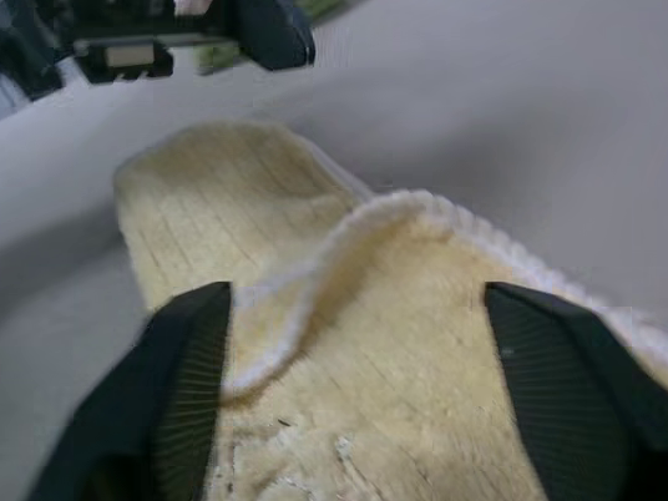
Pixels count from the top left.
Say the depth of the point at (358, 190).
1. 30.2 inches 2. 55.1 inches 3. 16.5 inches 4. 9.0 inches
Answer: 4.
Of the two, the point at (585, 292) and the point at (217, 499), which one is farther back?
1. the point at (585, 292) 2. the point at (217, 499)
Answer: 1.
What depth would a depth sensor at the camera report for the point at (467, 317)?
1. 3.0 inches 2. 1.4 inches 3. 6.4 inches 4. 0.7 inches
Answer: 3.
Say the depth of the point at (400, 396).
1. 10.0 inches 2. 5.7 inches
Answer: 2.
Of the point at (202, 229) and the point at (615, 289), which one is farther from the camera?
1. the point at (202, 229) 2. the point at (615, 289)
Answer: 1.
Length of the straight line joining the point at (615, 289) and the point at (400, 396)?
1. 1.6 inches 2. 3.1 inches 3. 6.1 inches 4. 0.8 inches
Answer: 2.
